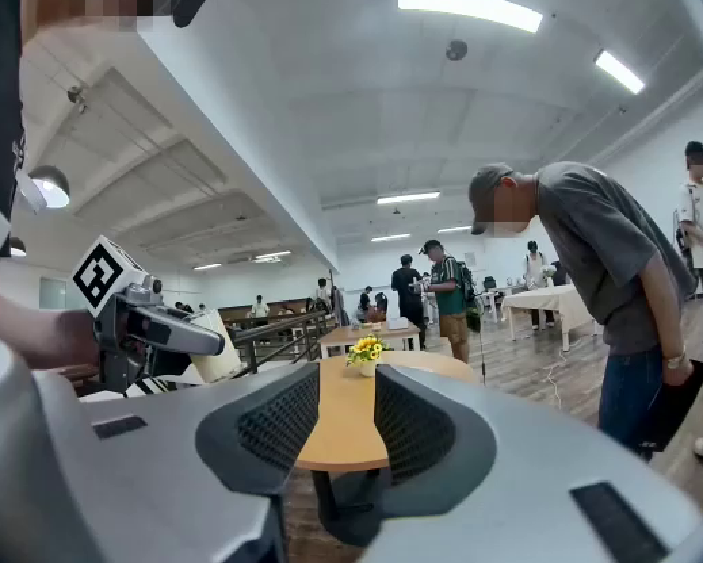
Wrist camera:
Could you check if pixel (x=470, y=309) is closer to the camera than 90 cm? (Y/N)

N

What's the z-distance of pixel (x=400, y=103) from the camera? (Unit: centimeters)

Pixel (x=400, y=103) is at a depth of 225.8 cm.

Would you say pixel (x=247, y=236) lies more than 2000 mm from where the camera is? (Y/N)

Y

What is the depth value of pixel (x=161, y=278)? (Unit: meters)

The range from the camera to pixel (x=161, y=278) is 5.530 m.

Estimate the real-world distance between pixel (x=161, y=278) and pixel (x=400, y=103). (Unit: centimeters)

The Euclidean distance from pixel (x=161, y=278) to pixel (x=400, y=103) measures 824.4 cm.

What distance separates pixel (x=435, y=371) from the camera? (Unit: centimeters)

The distance from the camera to pixel (x=435, y=371) is 83.0 cm.

